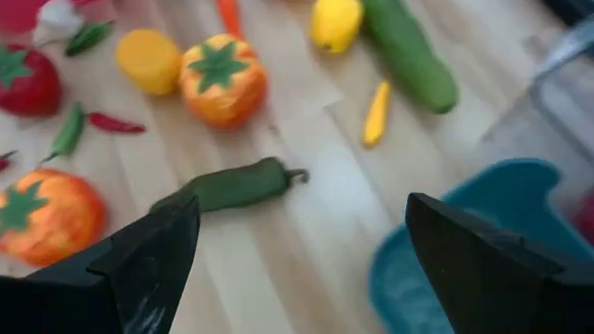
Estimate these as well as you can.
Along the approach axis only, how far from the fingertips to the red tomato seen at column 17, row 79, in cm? 19.9 cm in the pointing direction.
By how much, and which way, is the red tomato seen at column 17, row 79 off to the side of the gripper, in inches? Close to 9.3 in left.
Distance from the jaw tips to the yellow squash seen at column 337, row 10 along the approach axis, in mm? 229 mm in the pointing direction.
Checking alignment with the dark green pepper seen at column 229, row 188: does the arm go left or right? For the dark green pepper seen at column 229, row 188, it's left.
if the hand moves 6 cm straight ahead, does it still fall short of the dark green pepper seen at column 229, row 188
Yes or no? yes
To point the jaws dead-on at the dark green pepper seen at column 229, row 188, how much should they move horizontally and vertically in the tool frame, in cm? To line the gripper up with the dark green pepper seen at column 229, row 188 in its own frame, it should move 4.5 cm left and 6.4 cm down.
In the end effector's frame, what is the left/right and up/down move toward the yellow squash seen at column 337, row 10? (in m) In the end effector's frame, pointing the fingers straight at the yellow squash seen at column 337, row 10 calls for a shift of 0.047 m right and 0.071 m up.
